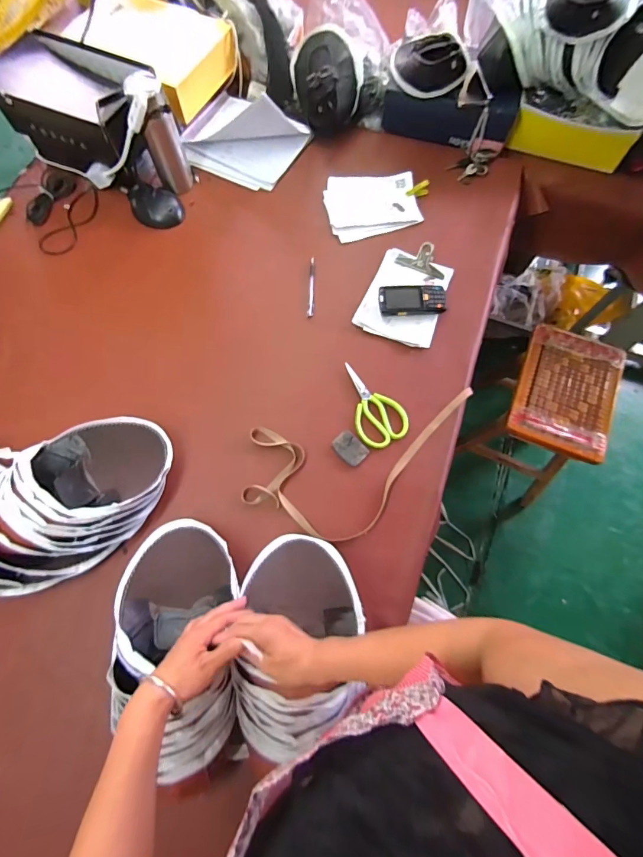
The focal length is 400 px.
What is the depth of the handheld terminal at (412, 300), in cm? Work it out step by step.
Opposite edges: (378, 301), (446, 299)
True size ≈ 14.9 cm
Size in pixels = sqrt((446 - 378)^2 + (301 - 299)^2) = 68 px
Depth = focal length * true size / size in pixels = 400 * 14.9 / 68 = 87.6 cm
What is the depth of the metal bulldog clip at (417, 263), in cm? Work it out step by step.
Opposite edges: (395, 259), (443, 279)
True size ≈ 11.7 cm
Size in pixels = sqrt((443 - 395)^2 + (279 - 259)^2) = 52 px
Depth = focal length * true size / size in pixels = 400 * 11.7 / 52 = 90.0 cm
